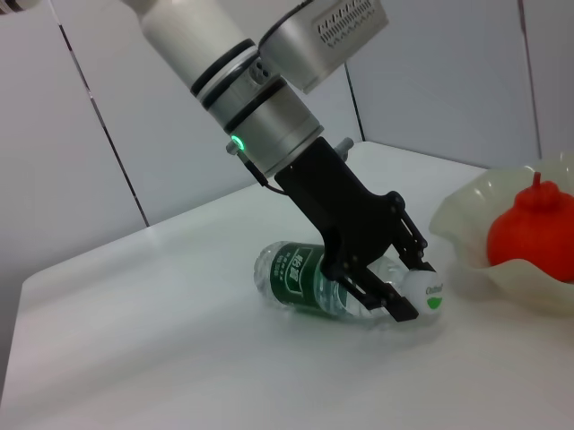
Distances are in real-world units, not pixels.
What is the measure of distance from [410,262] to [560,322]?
0.111 meters

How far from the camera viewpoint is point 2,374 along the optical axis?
83.4cm

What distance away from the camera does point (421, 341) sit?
41.2cm

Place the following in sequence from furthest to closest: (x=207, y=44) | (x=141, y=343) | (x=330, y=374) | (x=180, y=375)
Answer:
(x=141, y=343) > (x=180, y=375) > (x=330, y=374) > (x=207, y=44)

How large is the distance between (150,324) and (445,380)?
12.37 inches

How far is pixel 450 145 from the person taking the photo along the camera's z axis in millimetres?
733

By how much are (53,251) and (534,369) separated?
2.308 feet

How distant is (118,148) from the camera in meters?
0.824

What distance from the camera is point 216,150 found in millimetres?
875

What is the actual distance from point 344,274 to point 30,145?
1.940ft

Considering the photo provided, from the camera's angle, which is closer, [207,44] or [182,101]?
[207,44]

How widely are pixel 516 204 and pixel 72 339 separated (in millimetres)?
458

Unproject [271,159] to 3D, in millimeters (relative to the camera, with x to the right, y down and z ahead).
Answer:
(-15, -38, 367)

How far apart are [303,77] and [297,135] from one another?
43 mm

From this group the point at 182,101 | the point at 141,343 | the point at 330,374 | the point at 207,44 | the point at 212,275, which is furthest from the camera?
the point at 182,101

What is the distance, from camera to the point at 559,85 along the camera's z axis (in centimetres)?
53.6

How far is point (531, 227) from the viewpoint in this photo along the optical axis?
42.0 centimetres

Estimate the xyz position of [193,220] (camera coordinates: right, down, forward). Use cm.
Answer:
(-15.1, 0.7, 82.1)

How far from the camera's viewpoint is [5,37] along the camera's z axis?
2.401 ft

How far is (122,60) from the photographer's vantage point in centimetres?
79.0

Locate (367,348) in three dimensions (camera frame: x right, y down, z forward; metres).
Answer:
(0.058, 0.103, 0.424)

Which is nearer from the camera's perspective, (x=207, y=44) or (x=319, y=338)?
(x=207, y=44)

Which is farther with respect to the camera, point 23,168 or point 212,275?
point 23,168
